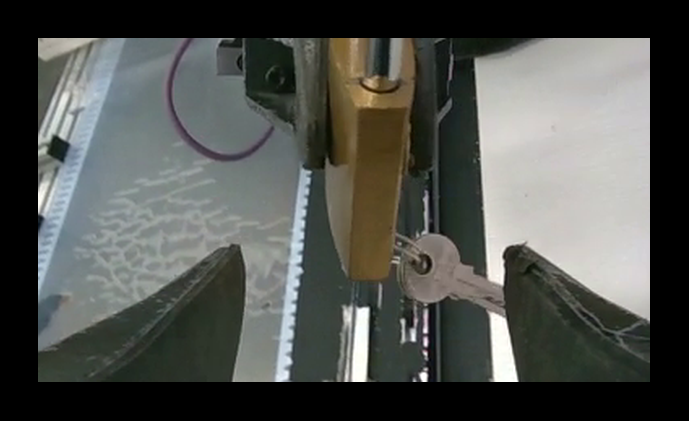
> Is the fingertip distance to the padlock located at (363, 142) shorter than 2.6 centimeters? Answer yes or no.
No.
